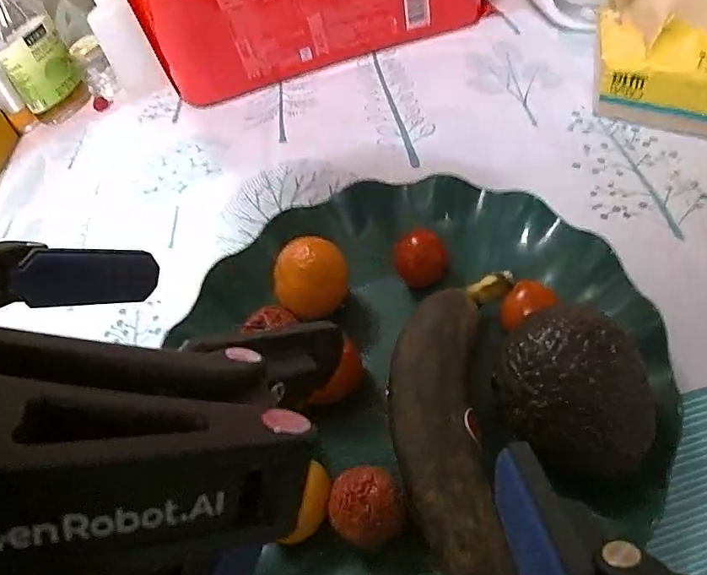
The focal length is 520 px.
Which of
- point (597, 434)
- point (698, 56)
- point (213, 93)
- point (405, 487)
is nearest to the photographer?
point (597, 434)

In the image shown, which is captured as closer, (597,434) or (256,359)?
(256,359)

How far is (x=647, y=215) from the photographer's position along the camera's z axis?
268 mm

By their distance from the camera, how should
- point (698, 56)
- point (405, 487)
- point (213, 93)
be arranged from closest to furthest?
1. point (405, 487)
2. point (698, 56)
3. point (213, 93)

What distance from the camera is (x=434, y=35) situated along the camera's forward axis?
422 millimetres

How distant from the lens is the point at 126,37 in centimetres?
43.4

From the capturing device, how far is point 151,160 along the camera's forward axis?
40.0 centimetres

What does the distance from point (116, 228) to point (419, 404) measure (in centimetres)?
27.8

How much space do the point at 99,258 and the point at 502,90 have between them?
1.025ft

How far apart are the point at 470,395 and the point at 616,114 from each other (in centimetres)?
24.7

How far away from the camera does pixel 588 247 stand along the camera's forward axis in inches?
9.17

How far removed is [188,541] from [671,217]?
0.302 metres

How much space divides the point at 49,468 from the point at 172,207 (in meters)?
0.333

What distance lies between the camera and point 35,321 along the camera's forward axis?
32.5 cm

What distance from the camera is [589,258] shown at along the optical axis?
0.231m

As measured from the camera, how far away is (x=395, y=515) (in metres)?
0.182

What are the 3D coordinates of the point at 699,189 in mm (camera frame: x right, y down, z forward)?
(218, -66, 271)

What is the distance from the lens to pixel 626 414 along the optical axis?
164 millimetres

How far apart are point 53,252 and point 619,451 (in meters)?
0.205

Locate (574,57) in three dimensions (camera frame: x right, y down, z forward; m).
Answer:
(0.181, -0.195, 0.372)

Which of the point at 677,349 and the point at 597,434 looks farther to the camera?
the point at 677,349

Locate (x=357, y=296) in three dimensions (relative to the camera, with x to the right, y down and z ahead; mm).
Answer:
(2, 5, 269)

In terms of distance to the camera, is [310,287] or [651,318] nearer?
[651,318]
